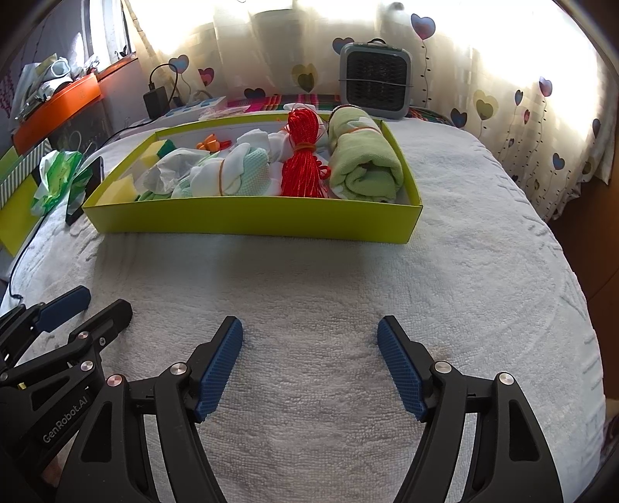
In terms of distance to the camera, between pixel [368, 399] and pixel [194, 143] the larger belongs to pixel [194, 143].
The depth of pixel [224, 109] is 0.382m.
By my estimate, pixel [139, 394] is 0.057m from the camera.
Seen from the camera, of pixel [275, 212] and pixel [226, 139] the further one is pixel [226, 139].
Seen from the camera, pixel [134, 154] lies at a depth of 0.199m.
The 3D distance between pixel [194, 143] and pixel [275, 212] comes to 0.190m.
